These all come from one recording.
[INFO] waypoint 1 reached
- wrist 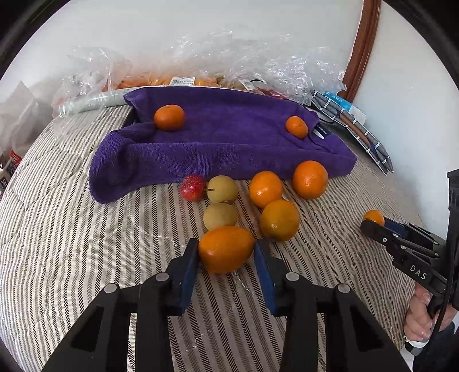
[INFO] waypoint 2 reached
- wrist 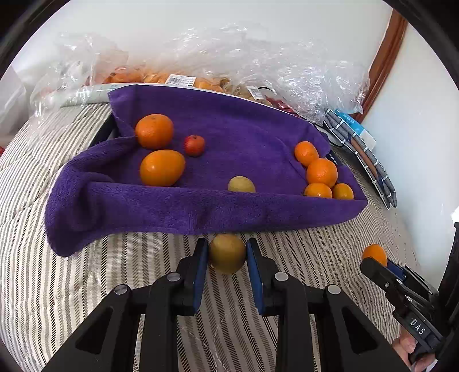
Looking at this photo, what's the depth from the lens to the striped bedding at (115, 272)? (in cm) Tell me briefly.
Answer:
About 9.5 cm from the camera.
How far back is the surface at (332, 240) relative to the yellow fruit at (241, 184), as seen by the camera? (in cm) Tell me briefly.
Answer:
The gap is 2.9 cm.
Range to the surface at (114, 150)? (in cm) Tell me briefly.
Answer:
Around 12.5 cm.
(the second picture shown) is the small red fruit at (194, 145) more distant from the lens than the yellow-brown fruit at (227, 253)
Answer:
yes
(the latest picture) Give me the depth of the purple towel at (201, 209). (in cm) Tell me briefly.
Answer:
The depth is 11.7 cm.
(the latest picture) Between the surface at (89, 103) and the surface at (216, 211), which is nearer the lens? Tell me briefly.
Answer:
Pretty sure it's the surface at (216, 211).
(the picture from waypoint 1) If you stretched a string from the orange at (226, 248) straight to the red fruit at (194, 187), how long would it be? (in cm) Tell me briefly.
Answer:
That's roughly 6.1 cm.
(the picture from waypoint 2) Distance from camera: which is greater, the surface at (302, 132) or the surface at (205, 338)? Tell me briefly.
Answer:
That's the surface at (302, 132).
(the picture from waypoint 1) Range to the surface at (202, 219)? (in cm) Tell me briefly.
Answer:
Depth: 14.5 cm.
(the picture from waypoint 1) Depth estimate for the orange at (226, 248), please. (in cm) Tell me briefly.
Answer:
Close to 10.3 cm.
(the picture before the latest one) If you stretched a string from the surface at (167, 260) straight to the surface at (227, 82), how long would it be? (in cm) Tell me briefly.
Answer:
About 39.5 cm, straight-line.
